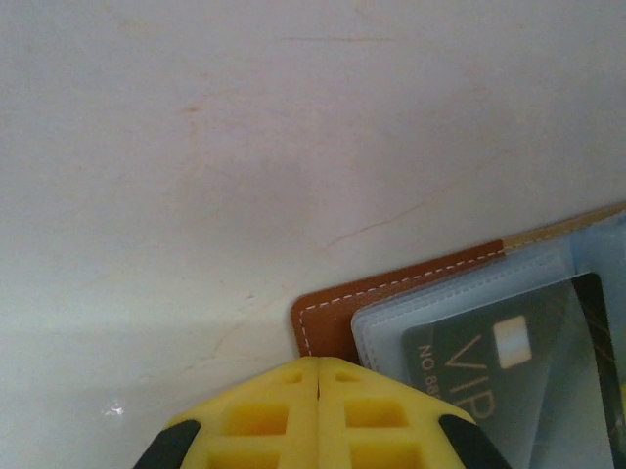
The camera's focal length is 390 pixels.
the black VIP card offset from gripper (L/R) (metres; positive means left) = -0.038
camera depth of the black VIP card (metres) = 0.089
the black VIP card vertical misalignment, end effector frame (metres; use signs: + is down) = -0.007
